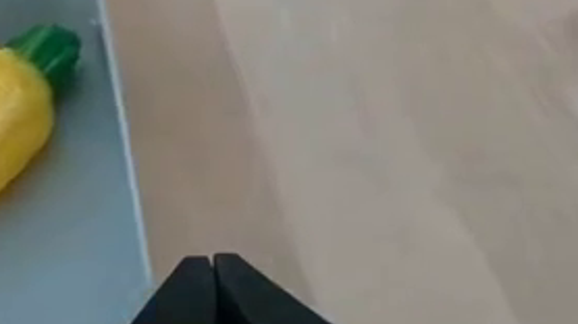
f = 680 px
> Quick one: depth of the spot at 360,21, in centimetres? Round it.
~26 cm.
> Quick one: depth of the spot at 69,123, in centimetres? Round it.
~23 cm.
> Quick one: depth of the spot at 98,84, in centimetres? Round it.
~24 cm.
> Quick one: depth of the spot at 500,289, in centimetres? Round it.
~19 cm.
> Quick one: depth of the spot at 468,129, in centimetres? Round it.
~22 cm.
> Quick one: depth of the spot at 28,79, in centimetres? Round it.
~20 cm.
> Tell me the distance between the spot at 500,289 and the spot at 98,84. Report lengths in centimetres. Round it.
~14 cm.
